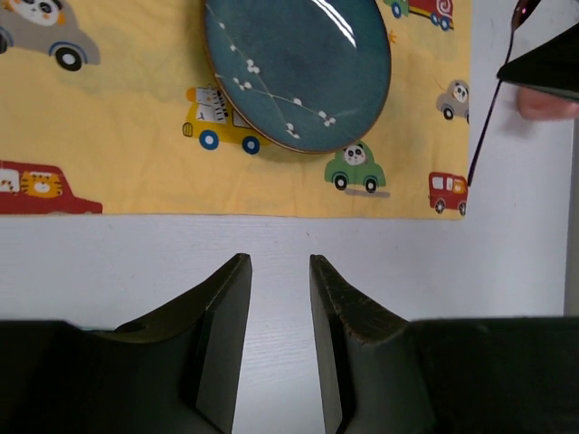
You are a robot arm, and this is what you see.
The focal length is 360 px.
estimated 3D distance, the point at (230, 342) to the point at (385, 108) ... 15 inches
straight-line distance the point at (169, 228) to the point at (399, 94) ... 13 inches
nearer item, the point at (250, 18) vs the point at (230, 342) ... The point at (230, 342)
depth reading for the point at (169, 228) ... 12 inches
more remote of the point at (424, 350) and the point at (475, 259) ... The point at (475, 259)
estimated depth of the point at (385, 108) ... 17 inches
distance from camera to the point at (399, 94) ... 17 inches
